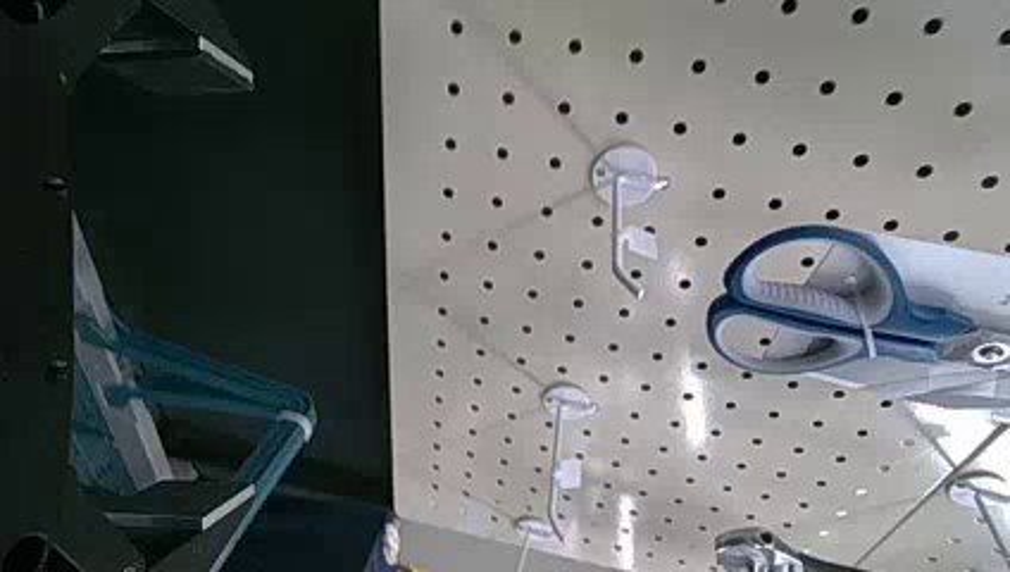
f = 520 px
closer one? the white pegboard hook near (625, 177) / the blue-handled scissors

The blue-handled scissors is nearer.

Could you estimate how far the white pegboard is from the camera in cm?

About 23.4 centimeters from the camera.

